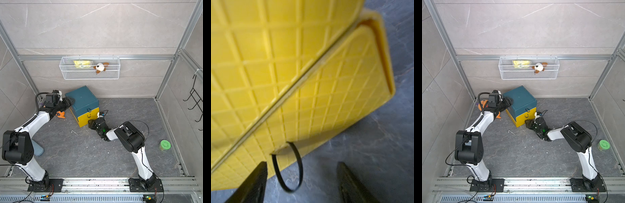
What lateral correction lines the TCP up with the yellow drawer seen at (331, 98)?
Right: 1.6 cm
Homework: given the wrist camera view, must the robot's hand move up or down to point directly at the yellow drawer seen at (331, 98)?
Up
